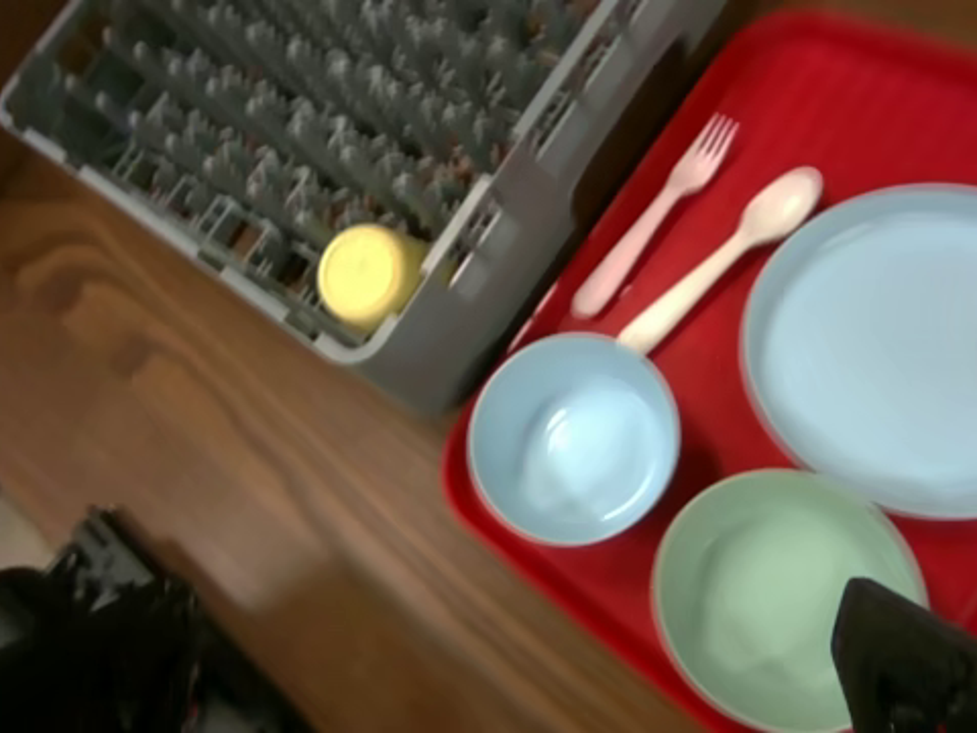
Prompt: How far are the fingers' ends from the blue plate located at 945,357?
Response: Roughly 14.0 in

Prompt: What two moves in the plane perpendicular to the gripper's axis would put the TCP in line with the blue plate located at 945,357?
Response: Right by 9.2 in / down by 2.9 in

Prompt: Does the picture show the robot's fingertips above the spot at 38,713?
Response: Yes

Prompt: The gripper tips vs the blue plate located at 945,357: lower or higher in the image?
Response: Lower

